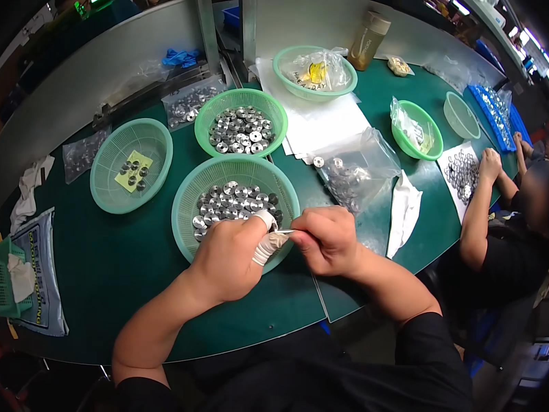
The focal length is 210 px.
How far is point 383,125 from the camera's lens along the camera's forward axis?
1.446ft

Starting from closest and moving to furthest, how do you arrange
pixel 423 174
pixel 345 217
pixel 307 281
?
pixel 345 217 → pixel 307 281 → pixel 423 174

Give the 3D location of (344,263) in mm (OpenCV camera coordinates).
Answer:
(85, 69, 239)

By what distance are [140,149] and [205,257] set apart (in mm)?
322

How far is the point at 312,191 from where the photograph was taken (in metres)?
0.387

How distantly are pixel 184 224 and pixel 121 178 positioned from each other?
205mm

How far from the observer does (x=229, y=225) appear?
0.213 m

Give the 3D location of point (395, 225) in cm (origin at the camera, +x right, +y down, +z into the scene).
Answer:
(24.9, 3.9, 37.8)

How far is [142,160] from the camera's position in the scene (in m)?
0.366

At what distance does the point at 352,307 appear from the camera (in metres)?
0.337

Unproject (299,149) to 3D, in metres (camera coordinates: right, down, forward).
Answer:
(0.049, -0.112, 0.401)

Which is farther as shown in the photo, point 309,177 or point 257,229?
point 309,177

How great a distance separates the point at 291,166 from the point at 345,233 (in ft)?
0.670

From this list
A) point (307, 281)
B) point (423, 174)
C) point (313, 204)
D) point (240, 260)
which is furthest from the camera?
point (423, 174)

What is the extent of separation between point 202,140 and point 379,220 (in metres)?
0.364

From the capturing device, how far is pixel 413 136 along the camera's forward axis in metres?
0.410

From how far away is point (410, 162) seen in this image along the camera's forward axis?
44.6 centimetres

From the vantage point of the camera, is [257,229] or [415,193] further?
[415,193]

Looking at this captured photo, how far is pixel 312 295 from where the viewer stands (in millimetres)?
336

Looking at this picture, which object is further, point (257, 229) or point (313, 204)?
point (313, 204)

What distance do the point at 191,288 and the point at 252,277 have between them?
2.80 inches

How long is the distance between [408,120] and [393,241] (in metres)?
0.284

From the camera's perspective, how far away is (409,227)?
37.8 centimetres
